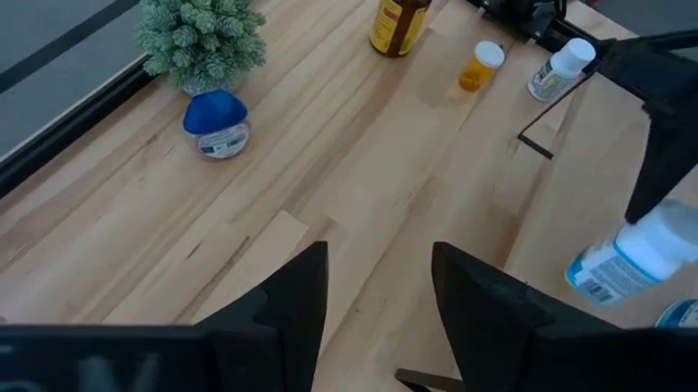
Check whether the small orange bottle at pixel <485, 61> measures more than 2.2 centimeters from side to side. Yep.
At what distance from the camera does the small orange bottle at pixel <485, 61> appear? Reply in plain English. The distance from the camera to the small orange bottle at pixel <485, 61> is 20.4 inches.
